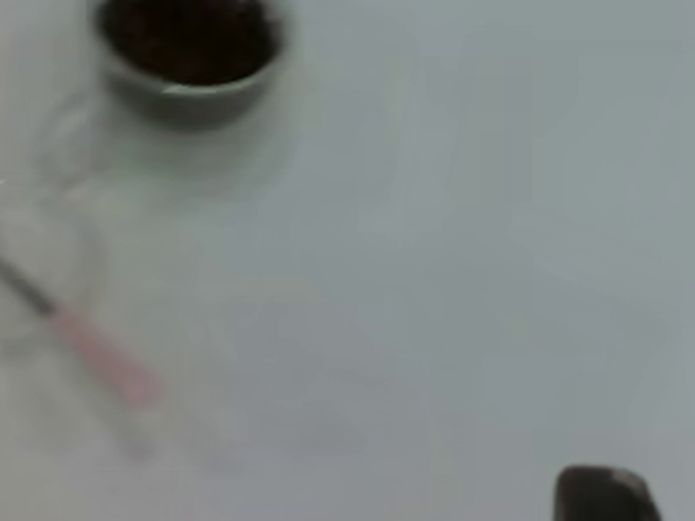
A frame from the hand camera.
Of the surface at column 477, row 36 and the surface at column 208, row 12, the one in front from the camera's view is the surface at column 208, row 12.
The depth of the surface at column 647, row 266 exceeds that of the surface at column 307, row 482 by 84 millimeters.
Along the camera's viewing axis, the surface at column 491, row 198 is 631 millimeters out.
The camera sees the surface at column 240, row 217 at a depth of 602 millimeters.
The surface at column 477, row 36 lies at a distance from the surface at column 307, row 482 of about 253 millimeters.
